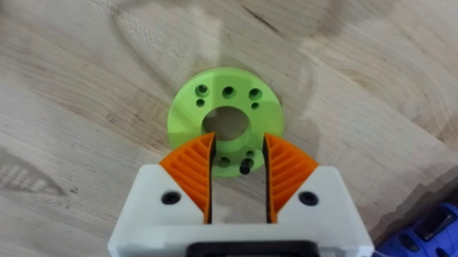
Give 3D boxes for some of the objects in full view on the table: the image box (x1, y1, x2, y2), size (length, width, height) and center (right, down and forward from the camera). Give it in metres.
- green plastic ring: [167, 67, 284, 177]; [0.080, 0.078, 0.021]; [-0.002, -0.008, 0.198] m

